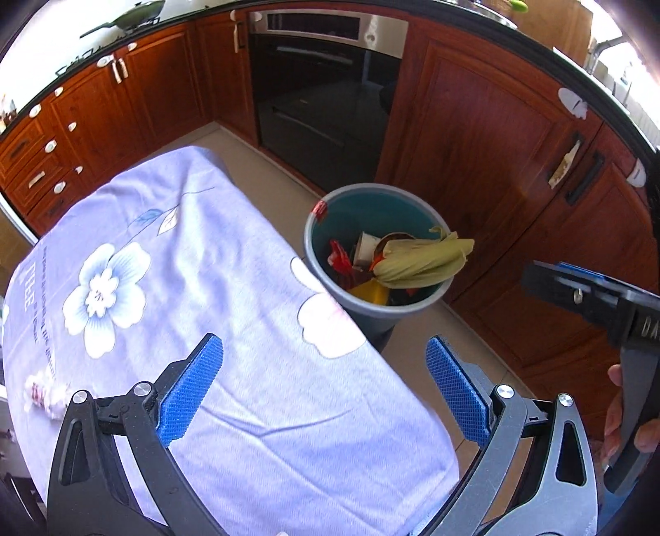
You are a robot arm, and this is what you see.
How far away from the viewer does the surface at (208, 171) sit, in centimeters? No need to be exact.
34 centimeters
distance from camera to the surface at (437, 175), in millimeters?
477 millimeters
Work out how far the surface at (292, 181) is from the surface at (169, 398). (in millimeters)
1045 millimeters
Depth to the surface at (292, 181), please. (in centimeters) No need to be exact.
102 centimeters
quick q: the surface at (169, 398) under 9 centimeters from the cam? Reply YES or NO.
YES
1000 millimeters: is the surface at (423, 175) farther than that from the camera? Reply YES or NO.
NO
